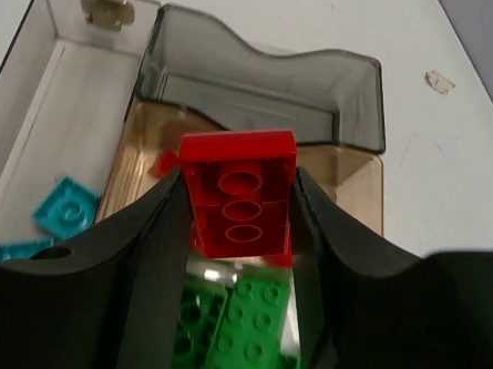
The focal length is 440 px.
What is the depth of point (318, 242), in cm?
8.4
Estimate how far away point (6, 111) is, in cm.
27.0
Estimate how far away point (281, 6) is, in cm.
40.3
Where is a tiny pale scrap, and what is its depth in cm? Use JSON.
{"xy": [439, 81], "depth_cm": 41.0}
